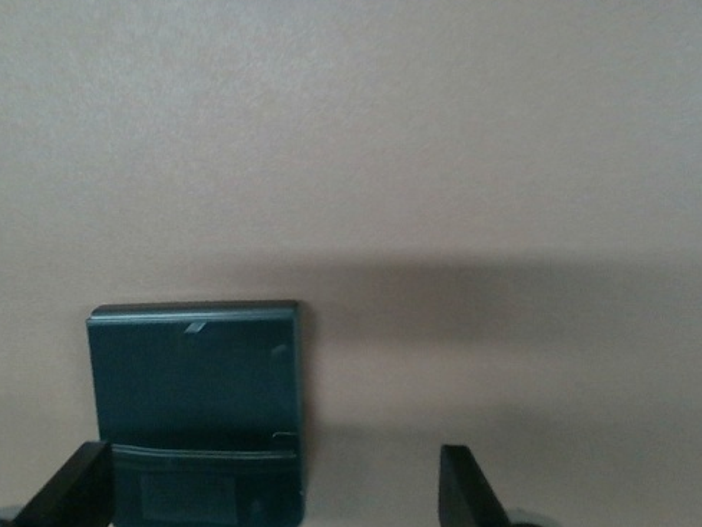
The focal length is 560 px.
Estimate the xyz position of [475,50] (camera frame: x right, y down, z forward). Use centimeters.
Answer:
(4.3, -7.3, 19.3)

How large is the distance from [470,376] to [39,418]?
167 mm

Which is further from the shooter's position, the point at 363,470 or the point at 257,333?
the point at 363,470

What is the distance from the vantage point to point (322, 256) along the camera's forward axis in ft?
0.66

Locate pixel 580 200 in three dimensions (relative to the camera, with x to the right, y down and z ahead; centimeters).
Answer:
(8.1, -2.3, 20.2)

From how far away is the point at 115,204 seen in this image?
0.20m

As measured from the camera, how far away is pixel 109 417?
0.643 feet

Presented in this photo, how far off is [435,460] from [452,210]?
9.6cm

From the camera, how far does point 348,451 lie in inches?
8.46

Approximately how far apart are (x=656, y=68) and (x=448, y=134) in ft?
0.24

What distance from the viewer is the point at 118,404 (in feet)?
0.64

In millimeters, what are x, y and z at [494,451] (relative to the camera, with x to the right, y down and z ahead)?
(54, 72, 216)

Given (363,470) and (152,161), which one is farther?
(363,470)

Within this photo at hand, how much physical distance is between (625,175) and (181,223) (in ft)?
0.52

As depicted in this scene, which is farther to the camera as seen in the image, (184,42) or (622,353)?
(622,353)

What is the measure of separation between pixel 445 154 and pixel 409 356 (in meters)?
0.07

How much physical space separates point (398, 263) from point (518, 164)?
55 mm

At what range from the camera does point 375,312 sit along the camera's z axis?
0.677 ft

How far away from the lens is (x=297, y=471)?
0.659 feet

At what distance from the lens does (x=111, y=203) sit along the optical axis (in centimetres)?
19.8

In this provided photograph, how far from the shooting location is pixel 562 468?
0.22 meters
